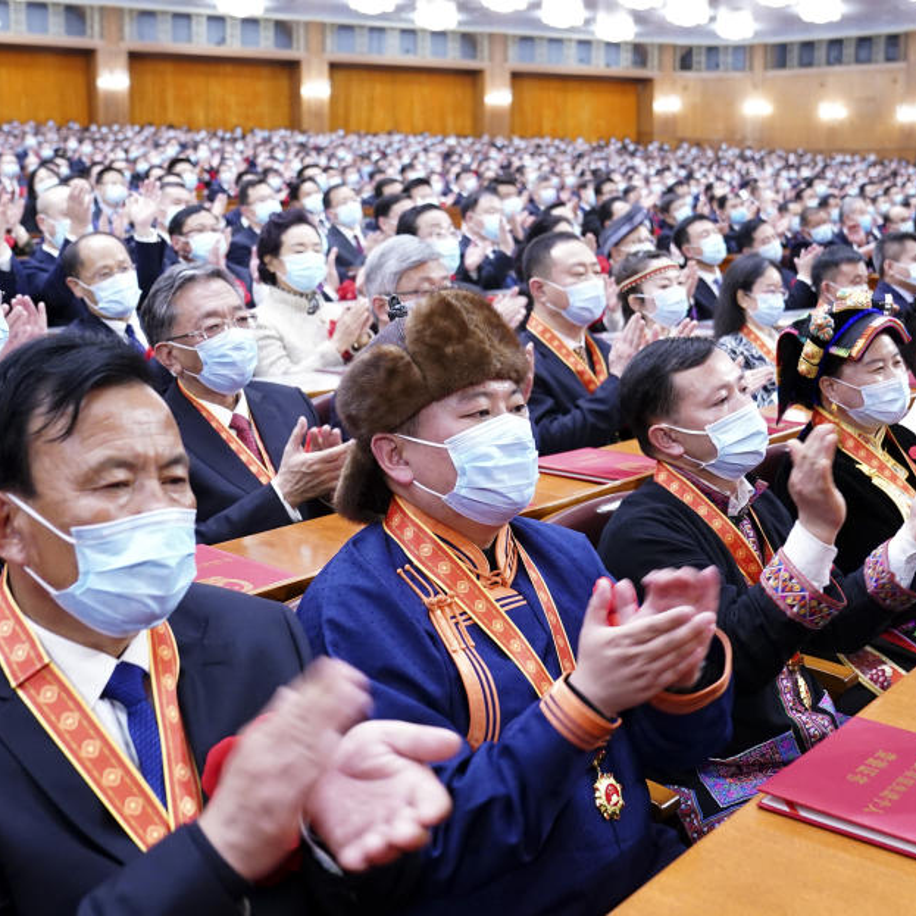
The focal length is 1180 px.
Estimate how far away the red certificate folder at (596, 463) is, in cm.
373.4
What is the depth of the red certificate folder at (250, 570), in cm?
258.2
